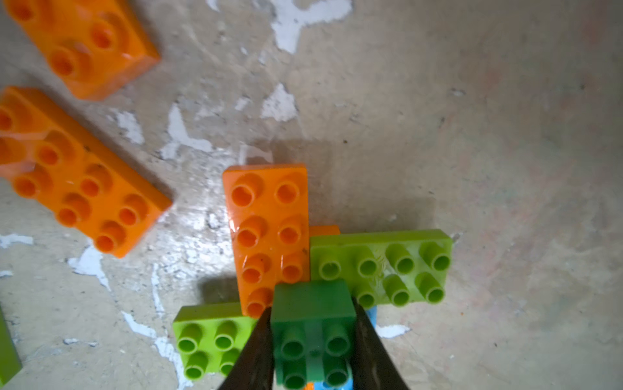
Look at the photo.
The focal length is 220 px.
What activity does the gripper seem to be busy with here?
stacking toy building blocks
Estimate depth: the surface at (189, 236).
Estimated at 11 centimeters.
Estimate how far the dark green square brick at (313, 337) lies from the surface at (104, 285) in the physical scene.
roughly 11 centimeters
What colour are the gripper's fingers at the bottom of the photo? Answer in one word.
black
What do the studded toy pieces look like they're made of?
plastic
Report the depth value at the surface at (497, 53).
I'd say 9 centimeters.
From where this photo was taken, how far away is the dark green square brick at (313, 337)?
The depth is 8 centimeters.
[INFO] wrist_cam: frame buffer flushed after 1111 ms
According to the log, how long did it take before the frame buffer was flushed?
1111 ms
